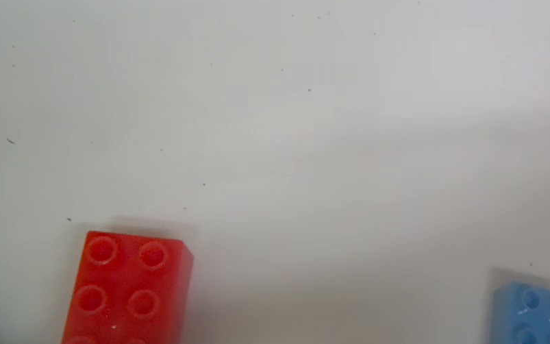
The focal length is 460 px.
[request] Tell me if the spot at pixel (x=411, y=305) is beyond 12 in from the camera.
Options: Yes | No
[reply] No
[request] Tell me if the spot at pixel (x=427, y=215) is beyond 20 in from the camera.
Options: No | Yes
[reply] No
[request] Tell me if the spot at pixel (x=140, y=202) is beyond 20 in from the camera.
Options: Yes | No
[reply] No
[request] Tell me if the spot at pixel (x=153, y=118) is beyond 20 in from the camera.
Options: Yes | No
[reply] No
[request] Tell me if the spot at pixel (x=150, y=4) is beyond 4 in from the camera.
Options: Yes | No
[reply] Yes
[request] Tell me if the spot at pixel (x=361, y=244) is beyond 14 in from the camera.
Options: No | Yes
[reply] No
